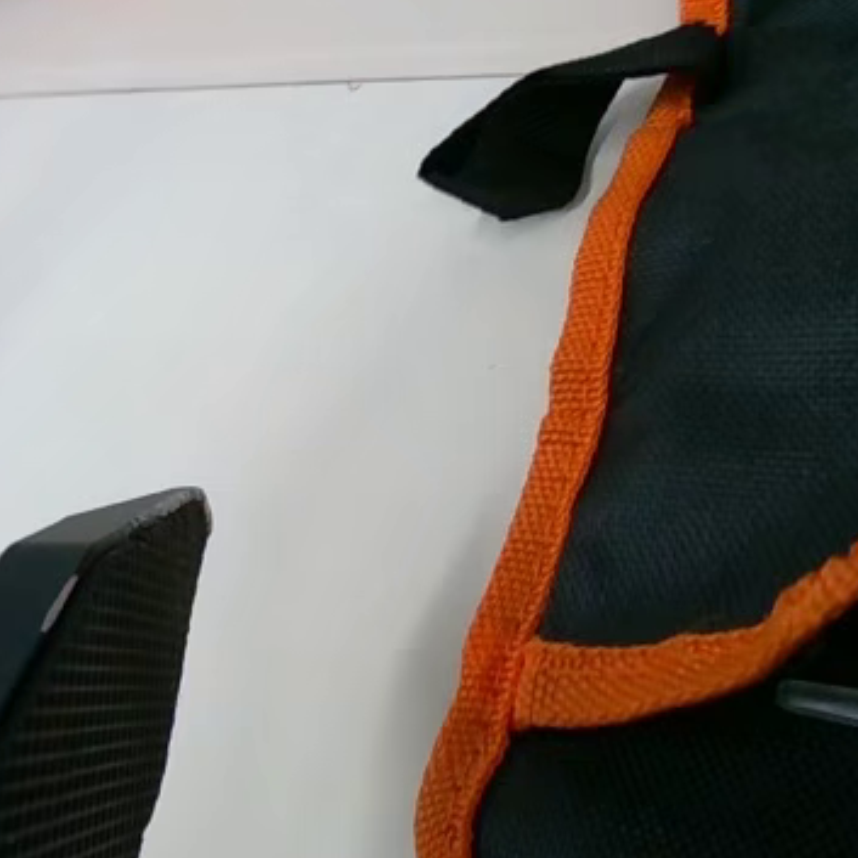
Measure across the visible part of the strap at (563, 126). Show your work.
Actual size ≈ 5.1 cm
Opposite edges: (465, 203), (698, 20)
Apparent size = √((698 − 465)² + (203 − 20)²) = 296 px
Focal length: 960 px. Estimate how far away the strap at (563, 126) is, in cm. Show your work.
Depth = focal length × actual size ÷ apparent size = 960 × 5.1 ÷ 296 = 16.5 cm
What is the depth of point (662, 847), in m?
0.096
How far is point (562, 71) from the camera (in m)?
0.166
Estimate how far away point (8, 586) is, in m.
0.071
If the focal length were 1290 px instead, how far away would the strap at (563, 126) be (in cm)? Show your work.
Depth = focal length × actual size ÷ apparent size = 1290 × 5.1 ÷ 296 = 22.2 cm
